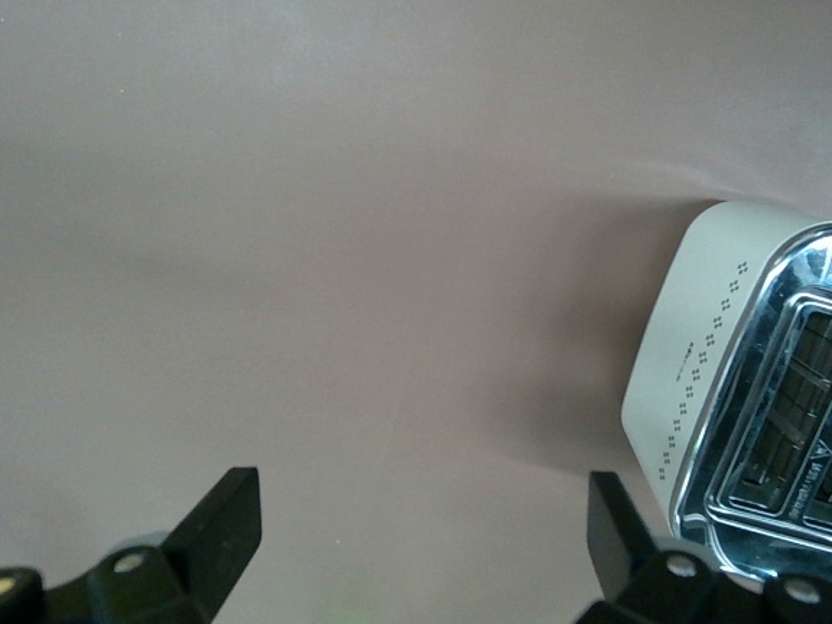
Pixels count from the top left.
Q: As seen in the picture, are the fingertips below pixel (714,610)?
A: no
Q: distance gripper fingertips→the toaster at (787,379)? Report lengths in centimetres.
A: 30.7
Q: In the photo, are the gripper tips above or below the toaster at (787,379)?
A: below
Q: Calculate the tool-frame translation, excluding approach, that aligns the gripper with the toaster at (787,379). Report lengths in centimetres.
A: 22.8 to the right, then 3.1 down
